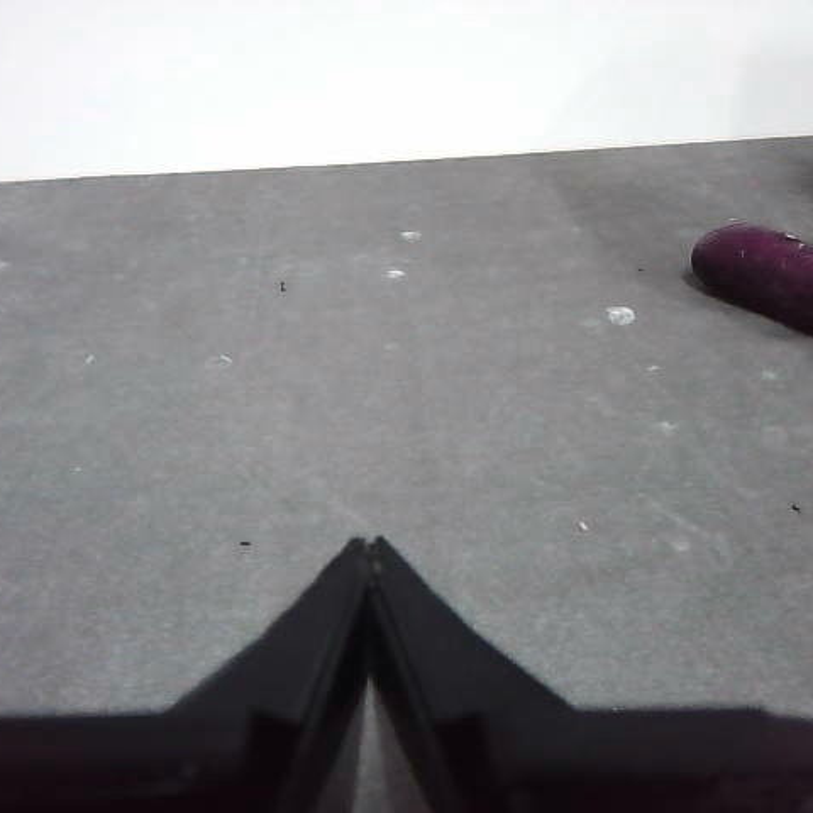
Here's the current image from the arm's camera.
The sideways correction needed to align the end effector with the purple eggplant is 0.217 meters to the right.
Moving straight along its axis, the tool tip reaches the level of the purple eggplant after 0.320 meters.
